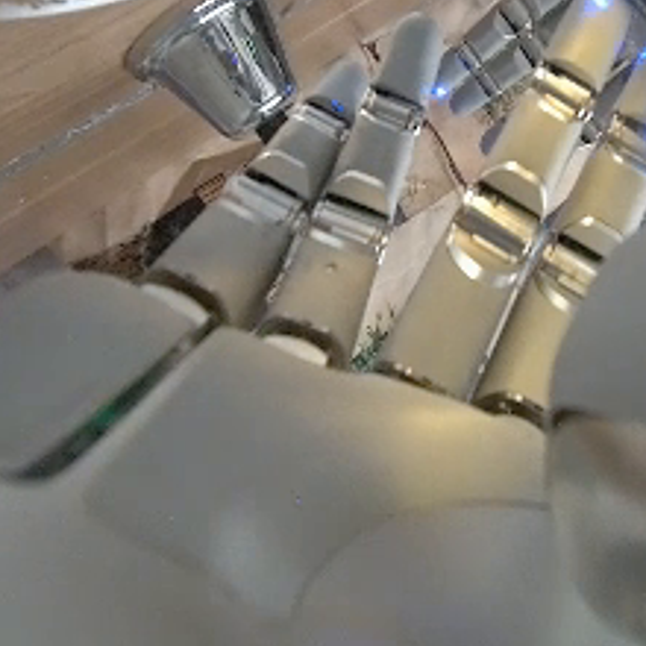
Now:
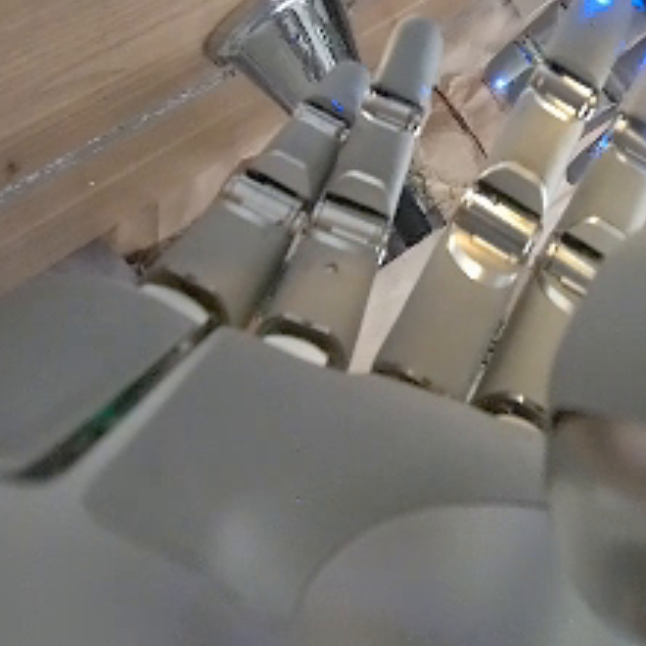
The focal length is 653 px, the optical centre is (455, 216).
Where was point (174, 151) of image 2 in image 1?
[114, 160]
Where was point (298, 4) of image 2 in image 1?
[221, 16]
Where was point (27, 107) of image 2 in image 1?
out of view
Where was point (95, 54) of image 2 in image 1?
out of view
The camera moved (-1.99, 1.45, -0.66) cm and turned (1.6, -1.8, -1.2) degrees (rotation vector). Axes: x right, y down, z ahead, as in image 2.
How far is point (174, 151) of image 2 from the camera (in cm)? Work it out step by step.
Match in image 1: (114, 160)
Lens distortion: small
Without the rotation = (114, 160) rotated by (-1.6, 1.8, 1.2) degrees = (141, 172)
Disparity in x = 141 - 174 = -33 px
Pixels from centre = 141 - 455 = -314 px
Depth = (focal length × move right - pixels from centre × move ahead) / disparity = (653 × (-1.99) - (-314) × (-0.66)) / (-33) = (-1299.47 - 207.24) / (-33) = -1506.71 / (-33) = 45.7 cm
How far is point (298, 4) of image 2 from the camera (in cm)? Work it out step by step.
Match in image 1: (221, 16)
Lens distortion: small, but non-square pixels can throw off triangulation
Estimated depth ≈ 29.2 cm
